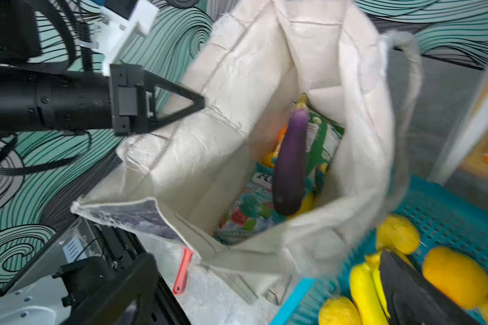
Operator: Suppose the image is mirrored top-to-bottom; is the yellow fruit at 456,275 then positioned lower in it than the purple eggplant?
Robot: No.
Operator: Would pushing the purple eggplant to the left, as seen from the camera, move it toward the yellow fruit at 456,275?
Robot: No.
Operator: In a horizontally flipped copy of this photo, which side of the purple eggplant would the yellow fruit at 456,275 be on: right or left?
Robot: Left.
